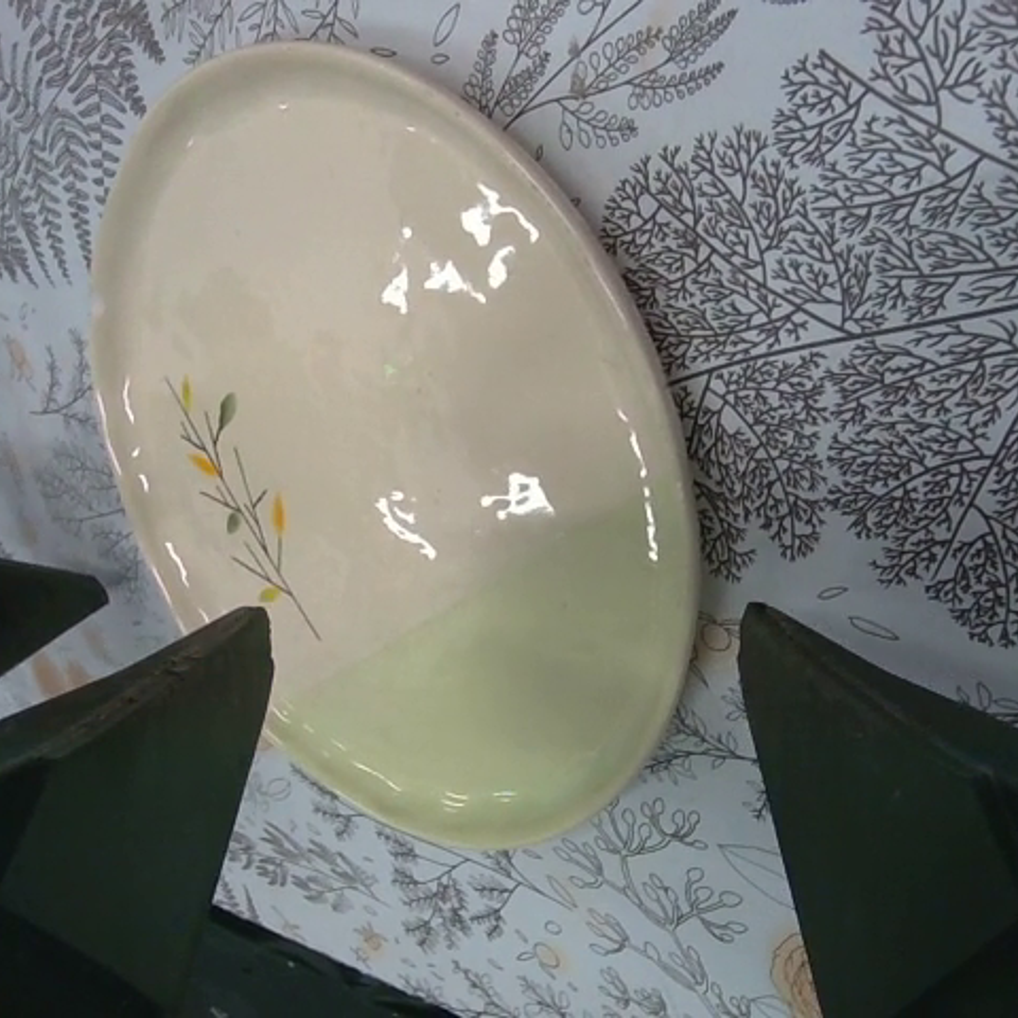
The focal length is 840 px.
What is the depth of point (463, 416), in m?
0.185
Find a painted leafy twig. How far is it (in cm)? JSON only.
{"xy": [236, 497], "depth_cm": 25.2}
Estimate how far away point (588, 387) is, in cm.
16.2
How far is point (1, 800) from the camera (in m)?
0.071
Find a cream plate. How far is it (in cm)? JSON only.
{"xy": [387, 408], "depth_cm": 19.9}
